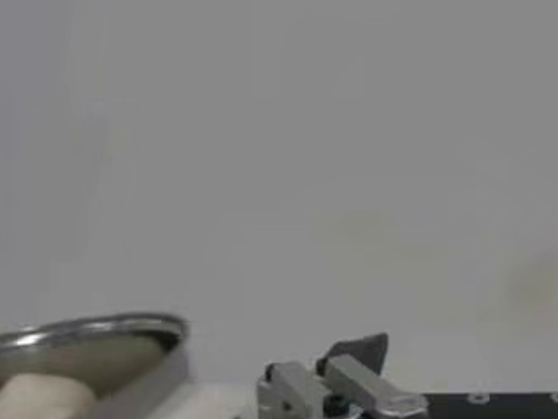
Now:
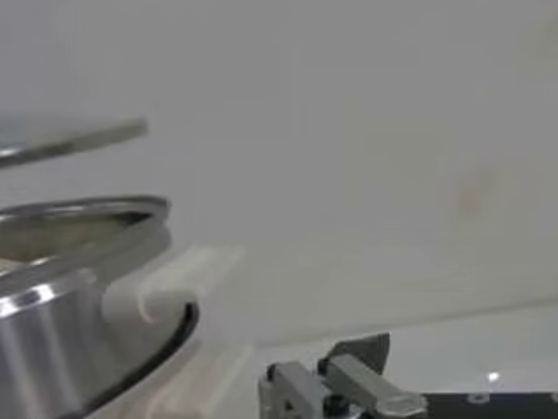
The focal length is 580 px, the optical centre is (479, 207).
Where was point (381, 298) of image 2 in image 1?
[429, 392]
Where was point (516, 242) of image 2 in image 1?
out of view
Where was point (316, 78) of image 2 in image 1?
[358, 168]
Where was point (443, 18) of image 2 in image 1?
[485, 101]
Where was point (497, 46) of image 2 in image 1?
[543, 126]
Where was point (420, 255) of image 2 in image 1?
[468, 346]
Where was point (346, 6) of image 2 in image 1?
[386, 95]
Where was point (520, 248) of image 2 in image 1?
out of view
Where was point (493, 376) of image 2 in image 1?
out of view
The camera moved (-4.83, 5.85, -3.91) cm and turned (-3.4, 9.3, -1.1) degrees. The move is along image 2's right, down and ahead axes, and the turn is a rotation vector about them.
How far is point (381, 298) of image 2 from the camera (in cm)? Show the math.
In image 1: (429, 392)
Lens distortion: small
Without the rotation = (429, 392) rotated by (3.4, -9.3, 1.1) degrees = (330, 357)
Disparity in y = 357 - 298 = 59 px
Pixels from centre = 357 - 207 = 150 px
Depth = (focal length · move down - pixels from centre · move ahead) / disparity = (580 · 5.85 - 150 · (-3.91)) / 59 = (3393 - (-586.5)) / 59 = 3979.5 / 59 = 67.4 cm
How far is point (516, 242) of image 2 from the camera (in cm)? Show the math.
In image 1: out of view, so can't triangulate
Depth ≈ 68.5 cm
